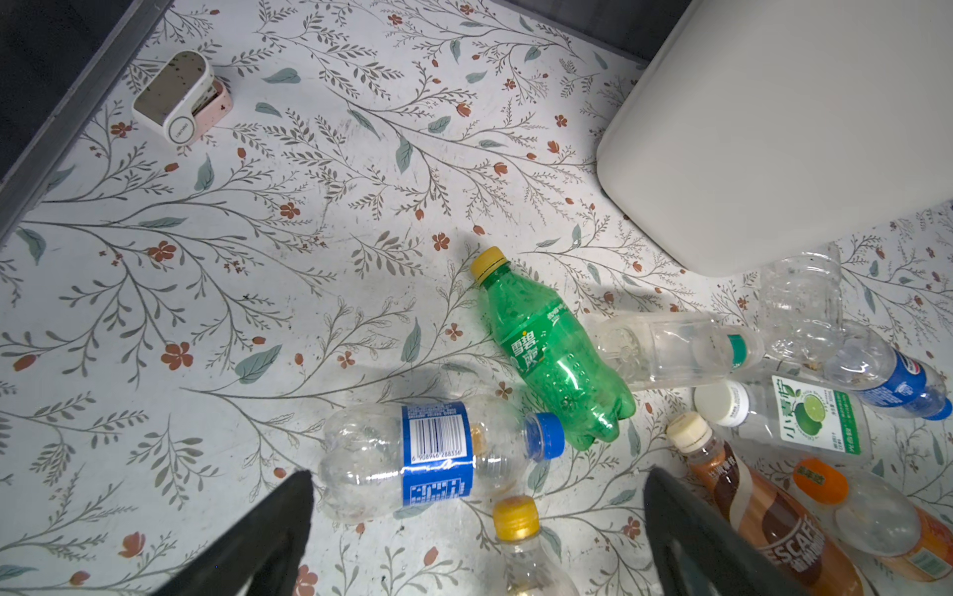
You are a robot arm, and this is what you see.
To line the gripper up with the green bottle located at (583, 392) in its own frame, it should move 7.8cm right and 7.5cm down.
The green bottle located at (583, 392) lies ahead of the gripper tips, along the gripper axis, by 12.3cm.
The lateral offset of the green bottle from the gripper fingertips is 7.8cm right.
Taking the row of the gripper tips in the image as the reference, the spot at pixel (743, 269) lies above it.
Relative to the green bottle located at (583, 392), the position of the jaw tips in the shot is lower.
